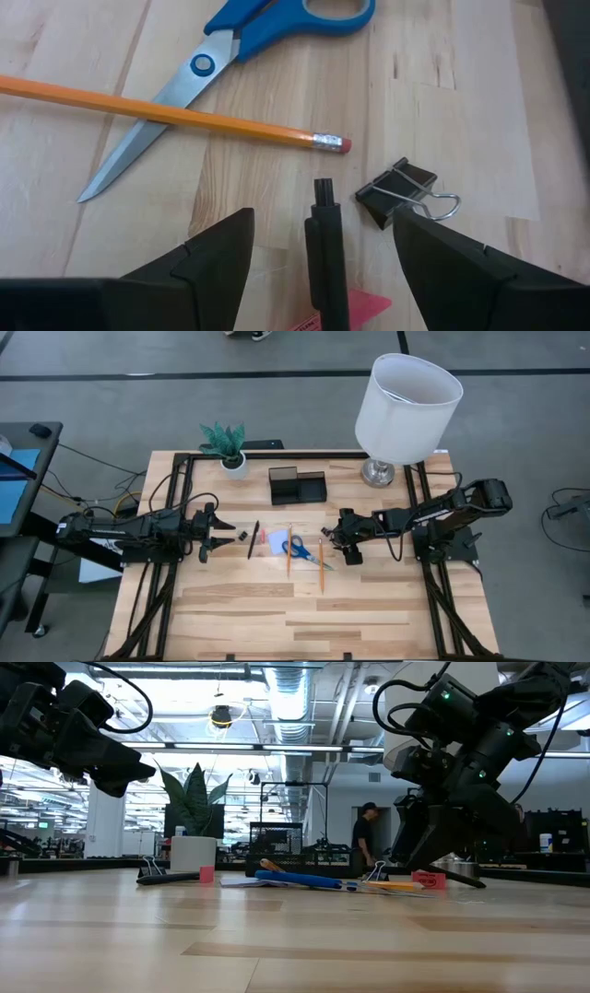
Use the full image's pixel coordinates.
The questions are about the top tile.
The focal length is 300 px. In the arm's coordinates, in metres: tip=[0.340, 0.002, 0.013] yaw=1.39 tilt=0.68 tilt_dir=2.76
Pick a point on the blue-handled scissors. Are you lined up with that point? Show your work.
Blue-handled scissors: pixel (276, 23)
Going straight down, the gripper lands at: (325, 216)
Error right in the picture ≈ -0.018 m
Error up in the picture ≈ 0.102 m
Picture right, in the arm's axes = (cos(yaw), sin(yaw)) = (cos(1.39), sin(1.39)) = (0.180, 0.984)
Picture up, in the arm's axes = (-sin(yaw), cos(yaw)) = (-0.984, 0.180)
Move = error right × picture right + error up × picture up = -0.018 × (0.180, 0.984) + 0.102 × (-0.984, 0.180) = (-0.104, 0.001) m
Goal = tip + move = (0.340, 0.002) + (-0.104, 0.001) = (0.236, 0.003) m
Length of the move = √((-0.104)² + 0.001²) = 0.104 m
Lined up (within 0.02 m)? 0.104 ≥ 0.02, so no
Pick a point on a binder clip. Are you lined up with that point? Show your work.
Binder clip: pixel (404, 195)
Going straight down, the gripper lands at: (325, 216)
Error right in the picture ≈ 0.042 m
Error up in the picture ≈ 0.013 m
Picture right, in the arm's axes = (cos(yaw), sin(yaw)) = (cos(1.39), sin(1.39)) = (0.180, 0.984)
Picture up, in the arm's axes = (-sin(yaw), cos(yaw)) = (-0.984, 0.180)
Move = error right × picture right + error up × picture up = 0.042 × (0.180, 0.984) + 0.013 × (-0.984, 0.180) = (-0.005, 0.044) m
Goal = tip + move = (0.340, 0.002) + (-0.005, 0.044) = (0.335, 0.046) m
Length of the move = √((-0.005)² + 0.044²) = 0.044 m
Lined up (within 0.02 m)? 0.044 ≥ 0.02, so no
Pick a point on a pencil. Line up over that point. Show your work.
Pencil: pixel (175, 113)
Going straight down, the gripper lands at: (325, 216)
Error right in the picture ≈ -0.061 m
Error up in the picture ≈ 0.047 m
Picture right, in the arm's axes = (cos(yaw), sin(yaw)) = (cos(1.39), sin(1.39)) = (0.180, 0.984)
Picture up, in the arm's axes = (-sin(yaw), cos(yaw)) = (-0.984, 0.180)
Move = error right × picture right + error up × picture up = -0.061 × (0.180, 0.984) + 0.047 × (-0.984, 0.180) = (-0.057, -0.052) m
Goal = tip + move = (0.340, 0.002) + (-0.057, -0.052) = (0.283, -0.050) m
Length of the move = √((-0.057)² + (-0.052)²) = 0.077 m
Lined up to begin with (within 0.02 m)? 0.077 ≥ 0.02, so no
